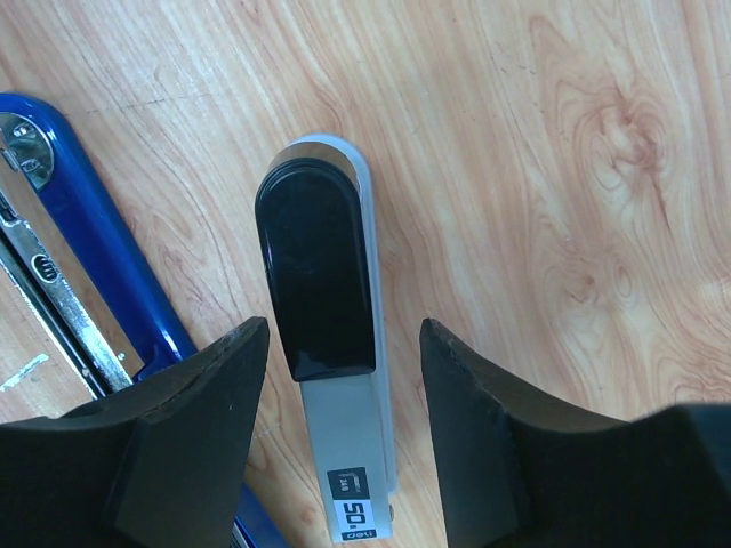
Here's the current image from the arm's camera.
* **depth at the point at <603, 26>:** 0.160 metres
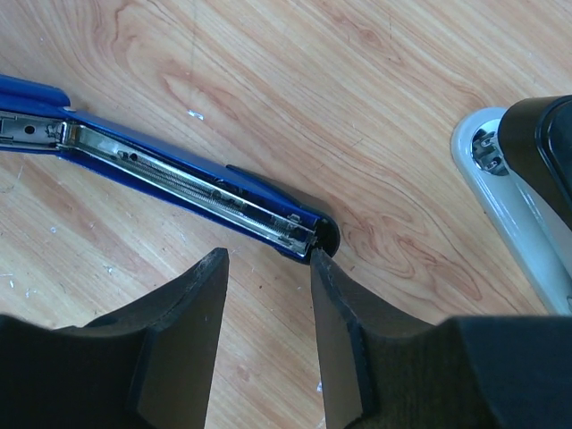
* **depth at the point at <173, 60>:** 0.188 metres
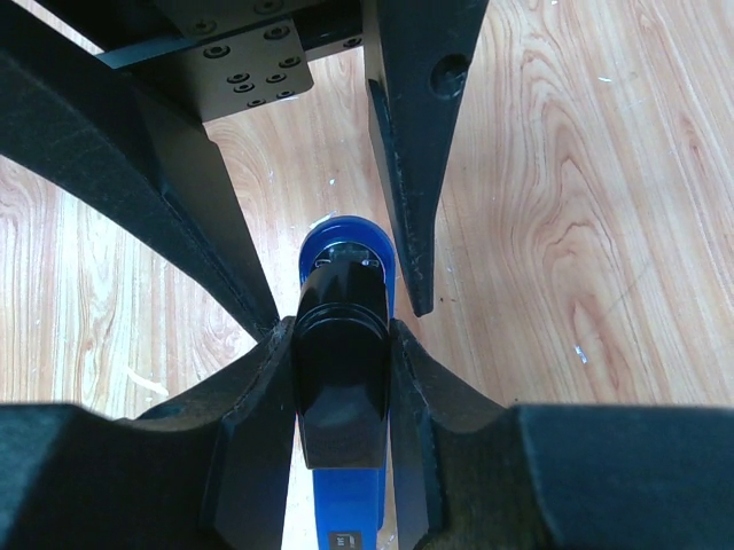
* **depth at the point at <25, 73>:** 0.066 metres
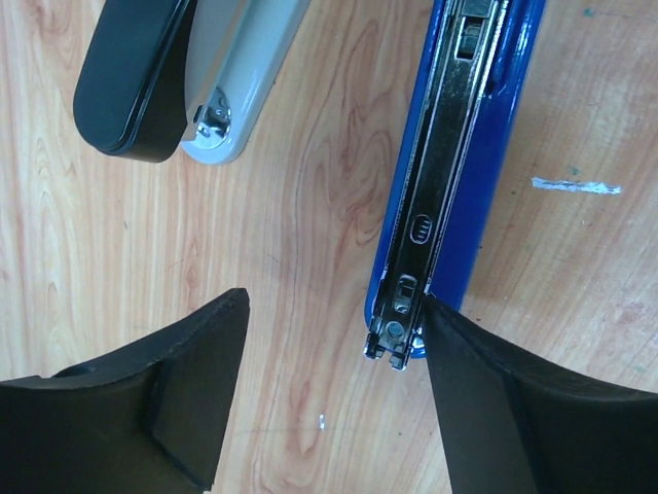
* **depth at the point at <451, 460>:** 0.108 metres
